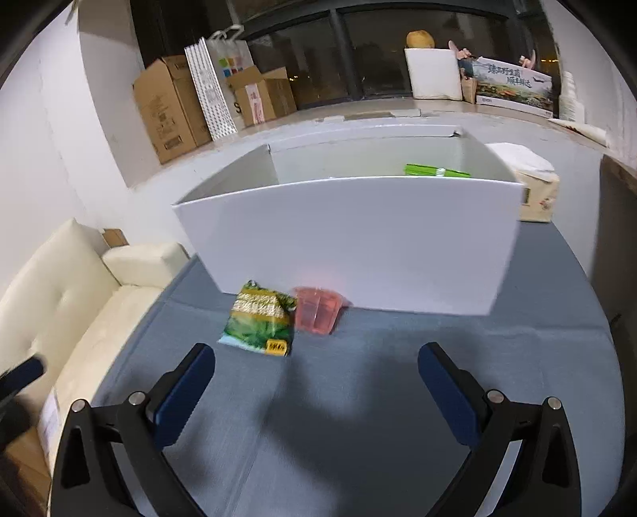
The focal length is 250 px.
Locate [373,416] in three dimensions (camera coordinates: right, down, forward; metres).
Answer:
(0.040, 0.096, 0.143)

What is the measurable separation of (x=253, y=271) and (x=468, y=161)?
266 millimetres

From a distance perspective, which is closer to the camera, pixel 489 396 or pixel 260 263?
pixel 489 396

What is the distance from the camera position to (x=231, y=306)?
256mm

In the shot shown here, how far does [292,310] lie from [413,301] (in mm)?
106

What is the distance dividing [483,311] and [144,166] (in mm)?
1048

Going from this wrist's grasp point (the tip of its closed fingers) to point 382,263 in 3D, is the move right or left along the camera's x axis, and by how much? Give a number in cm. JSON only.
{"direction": "right", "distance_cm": 4.8}

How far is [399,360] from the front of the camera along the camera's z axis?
16.9 cm

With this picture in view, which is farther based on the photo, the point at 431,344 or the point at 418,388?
the point at 418,388

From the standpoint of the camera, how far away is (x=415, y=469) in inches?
4.20

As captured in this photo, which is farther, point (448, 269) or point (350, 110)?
point (350, 110)

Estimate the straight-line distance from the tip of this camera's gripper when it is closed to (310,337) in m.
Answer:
0.078

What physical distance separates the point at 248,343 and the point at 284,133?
0.409 m

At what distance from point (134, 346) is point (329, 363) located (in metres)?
0.248

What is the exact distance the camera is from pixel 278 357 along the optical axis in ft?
0.644

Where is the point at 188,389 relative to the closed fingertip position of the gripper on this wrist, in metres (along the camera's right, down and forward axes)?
(-0.050, 0.008, -0.050)

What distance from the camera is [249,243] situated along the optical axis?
19.9 cm

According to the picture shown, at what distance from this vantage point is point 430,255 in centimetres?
15.1

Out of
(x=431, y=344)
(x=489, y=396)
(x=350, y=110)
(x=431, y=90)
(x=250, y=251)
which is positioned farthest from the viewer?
(x=431, y=90)

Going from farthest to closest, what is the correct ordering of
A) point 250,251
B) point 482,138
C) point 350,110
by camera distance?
point 350,110 → point 482,138 → point 250,251

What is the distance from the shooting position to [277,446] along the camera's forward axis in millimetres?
139

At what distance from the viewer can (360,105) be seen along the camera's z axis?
535 millimetres

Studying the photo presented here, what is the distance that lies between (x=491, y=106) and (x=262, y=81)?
0.701 metres

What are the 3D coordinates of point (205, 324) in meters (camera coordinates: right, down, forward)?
(-0.118, 0.054, 0.244)

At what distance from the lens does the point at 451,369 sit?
80 mm

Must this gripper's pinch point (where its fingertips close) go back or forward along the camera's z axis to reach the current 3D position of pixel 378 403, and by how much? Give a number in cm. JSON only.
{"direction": "forward", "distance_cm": 2.0}

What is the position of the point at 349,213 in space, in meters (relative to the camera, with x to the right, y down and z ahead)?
(0.022, -0.039, 0.150)
